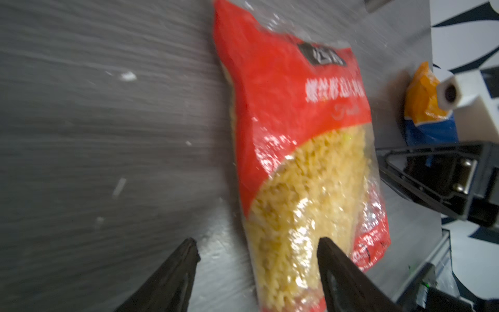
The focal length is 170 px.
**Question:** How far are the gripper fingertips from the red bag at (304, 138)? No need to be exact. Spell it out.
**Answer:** seven centimetres

